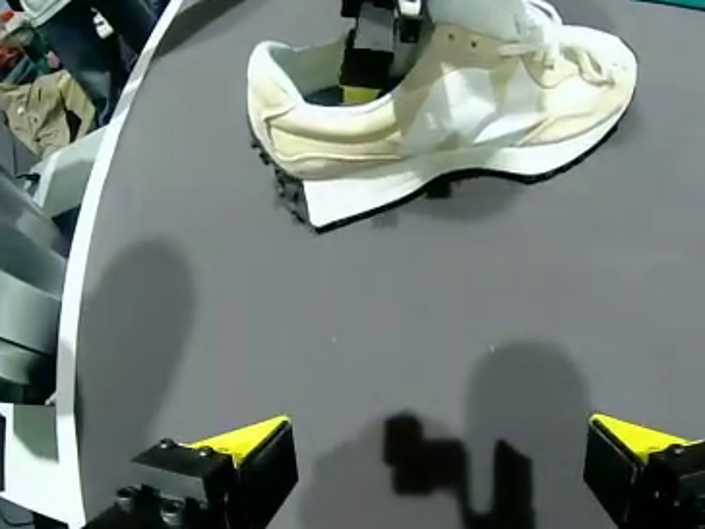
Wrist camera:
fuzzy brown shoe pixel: Not visible
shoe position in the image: 461,113
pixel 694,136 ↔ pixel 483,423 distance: 300mm
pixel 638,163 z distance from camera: 254mm
